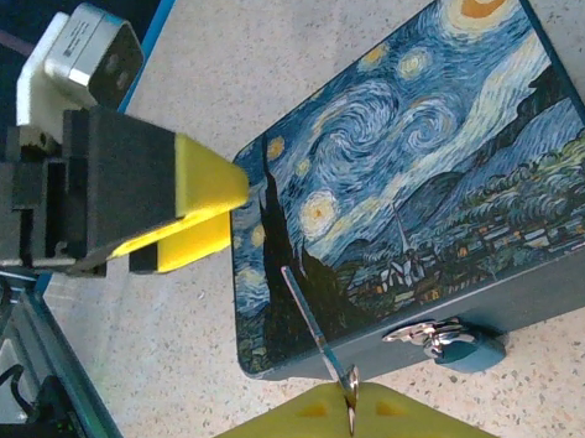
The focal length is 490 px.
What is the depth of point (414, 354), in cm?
22.7
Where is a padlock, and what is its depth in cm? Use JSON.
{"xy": [461, 347], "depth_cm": 20.4}
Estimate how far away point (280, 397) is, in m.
0.303
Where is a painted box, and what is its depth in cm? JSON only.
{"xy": [431, 165], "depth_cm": 18.5}
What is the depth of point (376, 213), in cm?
19.6
